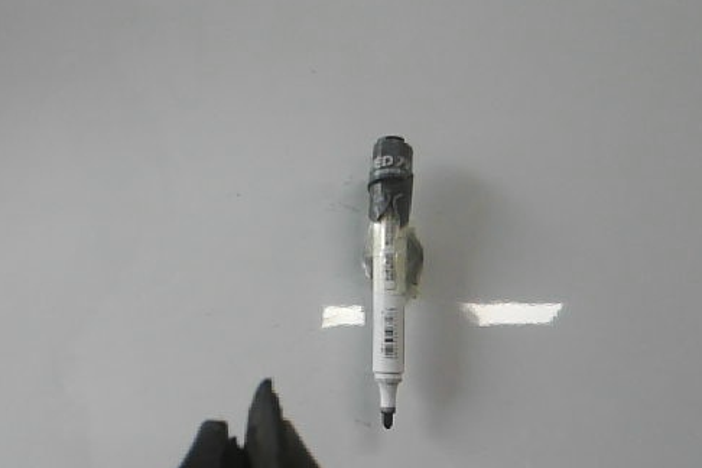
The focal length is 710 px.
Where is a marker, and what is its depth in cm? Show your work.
Pixel: (395, 250)
Endpoints: (394, 136), (394, 416)
Size in the image = 416 - 136 = 280 px
Real size ~ 13.1 cm
Distance = focal length * real size / size in the image = 710 * 13.1 / 280 = 33.2 cm
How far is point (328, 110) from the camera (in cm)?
36.7
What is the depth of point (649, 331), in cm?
34.9
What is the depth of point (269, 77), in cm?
37.1
